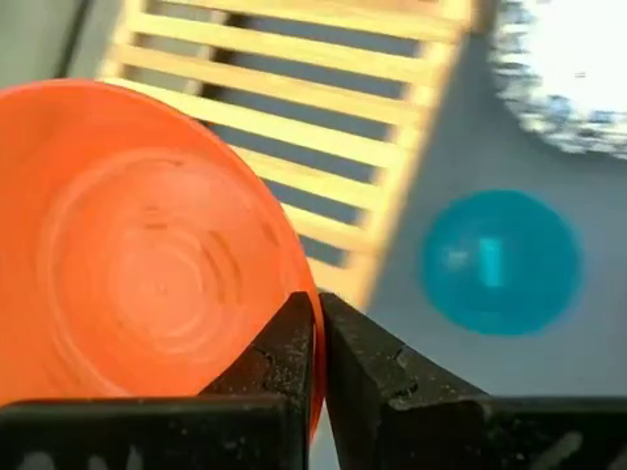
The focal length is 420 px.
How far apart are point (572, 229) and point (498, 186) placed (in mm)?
72

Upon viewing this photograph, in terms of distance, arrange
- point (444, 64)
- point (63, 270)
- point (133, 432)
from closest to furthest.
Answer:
1. point (133, 432)
2. point (63, 270)
3. point (444, 64)

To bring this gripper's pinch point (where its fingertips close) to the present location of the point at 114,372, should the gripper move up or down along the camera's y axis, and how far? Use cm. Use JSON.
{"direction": "down", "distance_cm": 2.9}

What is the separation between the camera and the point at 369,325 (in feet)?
0.28

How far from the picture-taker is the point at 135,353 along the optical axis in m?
0.14

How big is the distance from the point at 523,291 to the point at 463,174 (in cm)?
12.2

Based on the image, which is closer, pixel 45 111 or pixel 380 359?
pixel 380 359

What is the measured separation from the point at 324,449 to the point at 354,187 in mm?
297

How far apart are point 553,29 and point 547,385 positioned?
318 mm

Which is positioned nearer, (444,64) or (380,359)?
(380,359)

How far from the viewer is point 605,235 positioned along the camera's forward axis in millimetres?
387

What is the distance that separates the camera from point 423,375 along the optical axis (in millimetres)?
66

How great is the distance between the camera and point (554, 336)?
0.39m

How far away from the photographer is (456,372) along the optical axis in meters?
0.41

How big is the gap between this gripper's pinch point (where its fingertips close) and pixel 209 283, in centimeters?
4.8

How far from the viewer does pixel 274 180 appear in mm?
278

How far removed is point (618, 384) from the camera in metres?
0.38

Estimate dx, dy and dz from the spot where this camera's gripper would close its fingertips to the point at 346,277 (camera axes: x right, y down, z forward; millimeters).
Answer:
(20, 6, 150)

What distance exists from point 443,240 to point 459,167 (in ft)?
0.24

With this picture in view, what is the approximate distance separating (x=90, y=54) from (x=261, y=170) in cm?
164.0

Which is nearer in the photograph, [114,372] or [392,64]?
[114,372]

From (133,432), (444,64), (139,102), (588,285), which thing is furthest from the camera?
(588,285)

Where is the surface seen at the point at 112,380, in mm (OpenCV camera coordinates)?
(-71, 52, 143)

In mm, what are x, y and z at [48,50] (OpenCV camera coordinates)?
(-1063, -745, 1602)

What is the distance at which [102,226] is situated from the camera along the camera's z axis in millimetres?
141

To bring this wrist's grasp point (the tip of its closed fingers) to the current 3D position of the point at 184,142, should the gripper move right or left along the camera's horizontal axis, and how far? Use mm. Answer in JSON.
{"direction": "left", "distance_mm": 38}

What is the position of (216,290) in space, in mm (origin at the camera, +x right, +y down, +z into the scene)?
(-33, 19, 141)
